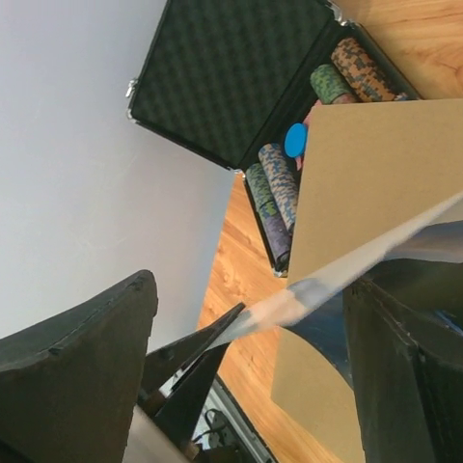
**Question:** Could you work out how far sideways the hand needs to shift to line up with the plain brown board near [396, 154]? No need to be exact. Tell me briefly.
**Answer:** 15 cm right or so.

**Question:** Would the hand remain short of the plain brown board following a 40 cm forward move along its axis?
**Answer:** No

